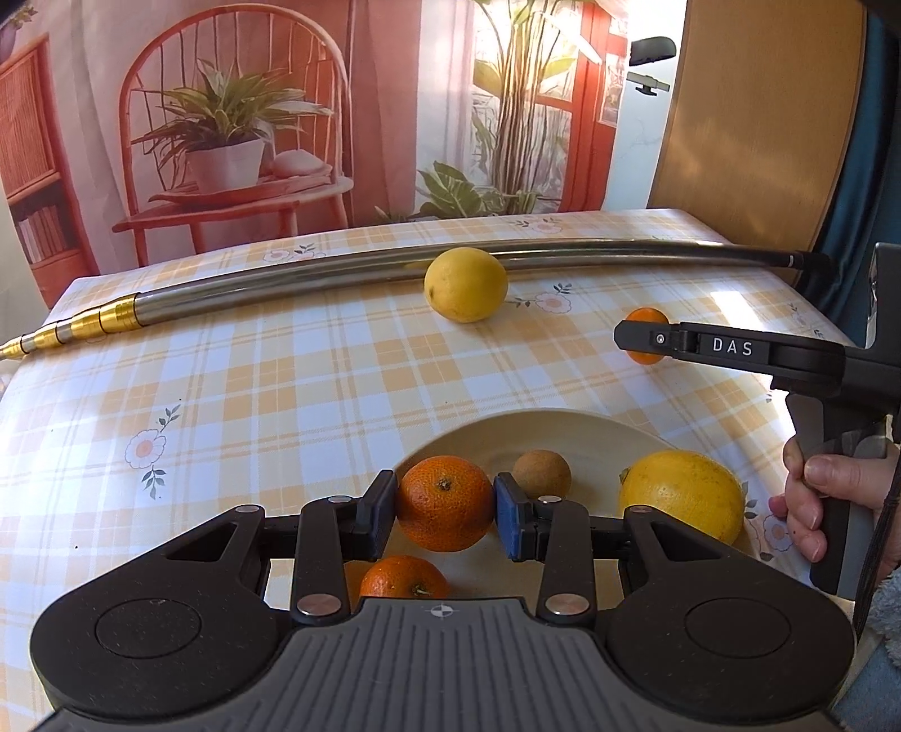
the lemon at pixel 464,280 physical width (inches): 2.3
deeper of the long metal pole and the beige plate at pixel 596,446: long metal pole
